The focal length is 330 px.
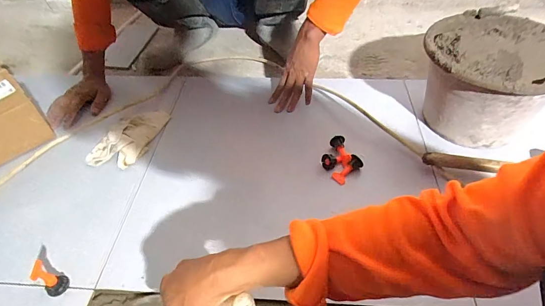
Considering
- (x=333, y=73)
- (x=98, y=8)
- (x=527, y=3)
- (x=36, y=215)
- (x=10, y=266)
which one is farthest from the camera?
(x=527, y=3)

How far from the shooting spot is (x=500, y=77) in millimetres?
597

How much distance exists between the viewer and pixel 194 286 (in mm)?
344

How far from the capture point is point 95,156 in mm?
733

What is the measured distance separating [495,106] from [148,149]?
2.326 feet

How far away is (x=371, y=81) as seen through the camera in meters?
0.905

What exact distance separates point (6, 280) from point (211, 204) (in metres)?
0.357

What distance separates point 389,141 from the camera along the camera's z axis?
0.709 m

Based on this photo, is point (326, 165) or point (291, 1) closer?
point (326, 165)

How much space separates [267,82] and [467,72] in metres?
0.476

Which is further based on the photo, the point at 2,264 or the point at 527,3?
the point at 527,3

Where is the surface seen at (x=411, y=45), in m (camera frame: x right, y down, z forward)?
(0.458, -0.355, 1.084)

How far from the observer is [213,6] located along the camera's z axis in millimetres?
1032

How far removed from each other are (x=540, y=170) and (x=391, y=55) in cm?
87.9

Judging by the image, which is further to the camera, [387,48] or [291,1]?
[387,48]

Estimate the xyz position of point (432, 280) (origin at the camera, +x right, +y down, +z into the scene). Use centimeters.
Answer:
(14.5, 11.6, 29.6)

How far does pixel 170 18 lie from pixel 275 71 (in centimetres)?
33.2

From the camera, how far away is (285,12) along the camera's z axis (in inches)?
36.14

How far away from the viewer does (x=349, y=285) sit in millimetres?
327

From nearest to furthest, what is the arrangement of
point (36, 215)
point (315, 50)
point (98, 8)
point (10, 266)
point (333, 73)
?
point (10, 266), point (36, 215), point (315, 50), point (98, 8), point (333, 73)

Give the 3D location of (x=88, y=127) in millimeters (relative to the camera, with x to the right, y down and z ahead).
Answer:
(-430, -60, 778)

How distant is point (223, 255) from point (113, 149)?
488 millimetres

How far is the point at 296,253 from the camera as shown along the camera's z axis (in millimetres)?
323
